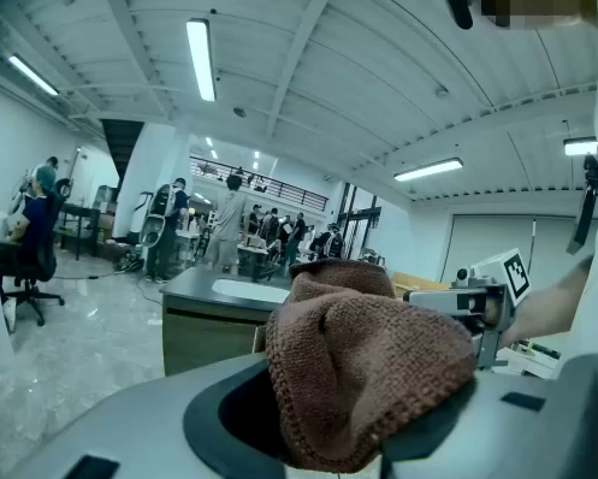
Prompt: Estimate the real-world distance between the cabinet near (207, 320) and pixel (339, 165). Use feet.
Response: 12.4

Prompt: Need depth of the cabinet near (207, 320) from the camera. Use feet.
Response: 2.1

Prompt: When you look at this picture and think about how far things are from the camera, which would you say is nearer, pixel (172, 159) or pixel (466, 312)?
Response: pixel (466, 312)

